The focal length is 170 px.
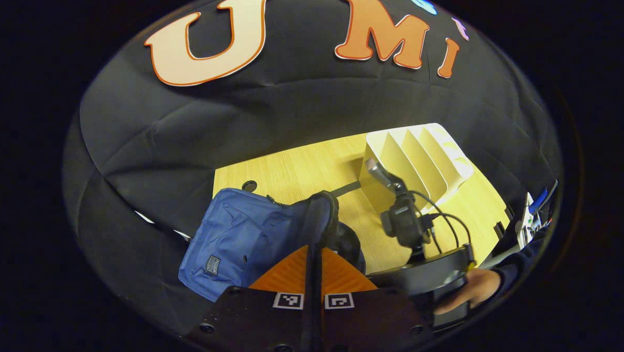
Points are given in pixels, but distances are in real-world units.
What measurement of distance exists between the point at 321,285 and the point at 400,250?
0.432m

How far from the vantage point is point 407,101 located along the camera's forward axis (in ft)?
1.853

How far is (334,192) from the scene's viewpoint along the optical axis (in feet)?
1.760

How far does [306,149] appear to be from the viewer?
67.0cm

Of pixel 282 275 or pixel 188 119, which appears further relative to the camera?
pixel 188 119

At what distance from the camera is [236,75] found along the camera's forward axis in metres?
0.311

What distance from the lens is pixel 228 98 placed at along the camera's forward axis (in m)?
0.368

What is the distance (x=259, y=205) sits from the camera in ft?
1.245

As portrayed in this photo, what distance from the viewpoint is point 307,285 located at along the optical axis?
0.255 feet

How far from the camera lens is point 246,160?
0.640 m

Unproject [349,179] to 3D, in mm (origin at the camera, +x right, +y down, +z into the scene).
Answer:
(129, 15, 570)

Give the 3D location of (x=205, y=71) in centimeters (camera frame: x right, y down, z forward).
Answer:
(-25.4, -28.9, 26.0)

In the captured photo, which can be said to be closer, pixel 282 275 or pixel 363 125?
pixel 282 275

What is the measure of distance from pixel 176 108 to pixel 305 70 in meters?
0.372

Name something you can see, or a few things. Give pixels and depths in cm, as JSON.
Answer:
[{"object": "pale wood-grain bench", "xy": [300, 171], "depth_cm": 60.3}]

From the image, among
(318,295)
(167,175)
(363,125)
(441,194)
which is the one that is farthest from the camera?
(363,125)

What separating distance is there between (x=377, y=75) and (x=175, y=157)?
0.749 metres

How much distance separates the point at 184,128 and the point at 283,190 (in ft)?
1.334
